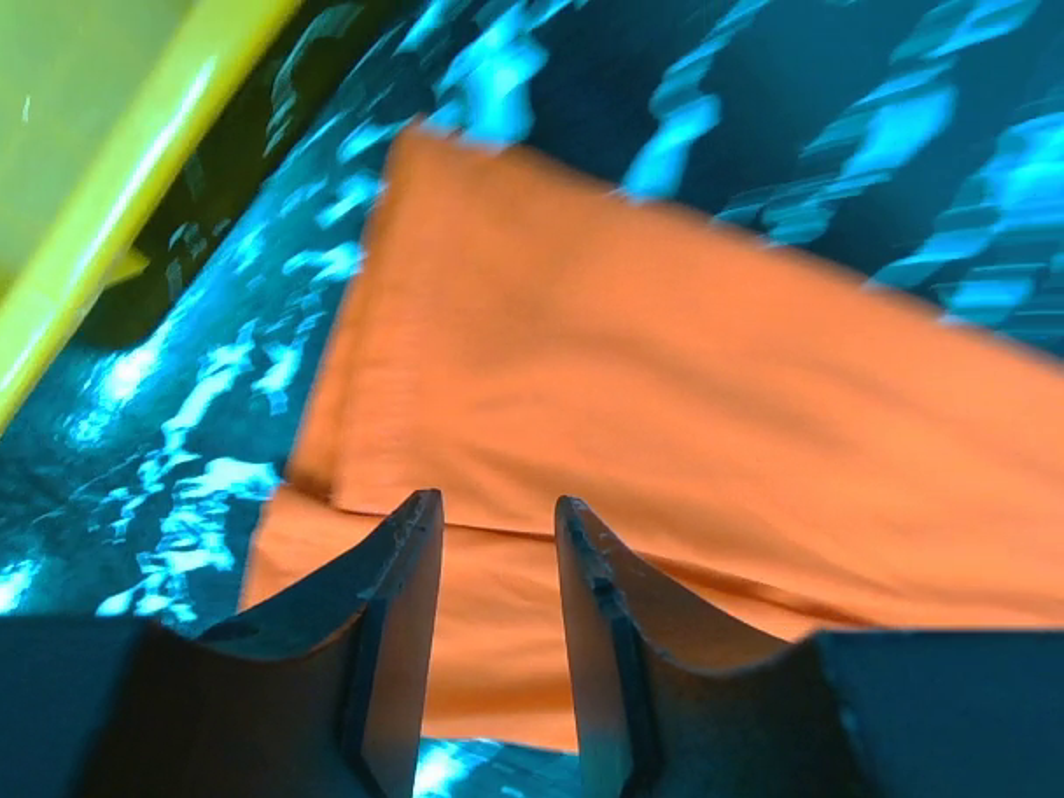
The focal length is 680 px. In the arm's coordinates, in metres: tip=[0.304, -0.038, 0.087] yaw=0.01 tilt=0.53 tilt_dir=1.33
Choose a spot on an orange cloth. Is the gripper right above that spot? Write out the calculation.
Orange cloth: pixel (825, 455)
Going straight down, the gripper lands at: (465, 403)
Offset right in the image ≈ 0.131 m
Offset up in the image ≈ -0.024 m
Image right, in the arm's axes = (cos(yaw), sin(yaw)) = (cos(0.01), sin(0.01)) = (1.000, 0.010)
Image up, in the arm's axes = (-sin(yaw), cos(yaw)) = (-0.010, 1.000)
Move = offset right × image right + offset up × image up = 0.131 × (1.000, 0.010) + (-0.024) × (-0.010, 1.000) = (0.131, -0.023) m
New position = tip + move = (0.304, -0.038) + (0.131, -0.023) = (0.435, -0.061) m
Length of the move = √(0.131² + (-0.023)²) = 0.133 m
Lined up (within 0.02 m)? 0.133 ≥ 0.02, so no
